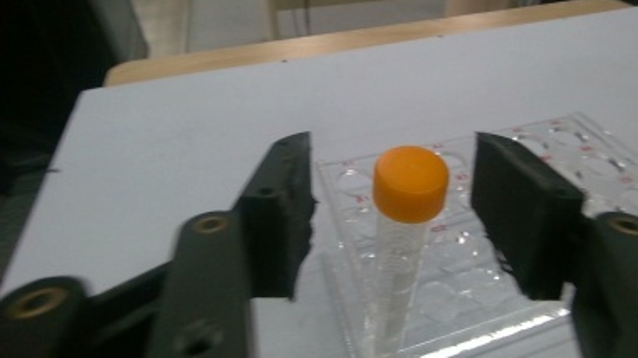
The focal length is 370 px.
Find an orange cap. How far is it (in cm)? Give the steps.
Position in the image: (412, 175)
Edges: (410, 147), (410, 222)
Size in the image = 222 - 147 = 75 px
True size ≈ 2.1 cm
Depth = focal length * true size / size in the image = 370 * 2.1 / 75 = 10.4 cm
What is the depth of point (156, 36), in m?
2.186
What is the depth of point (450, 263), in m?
0.135
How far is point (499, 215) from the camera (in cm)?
9.1
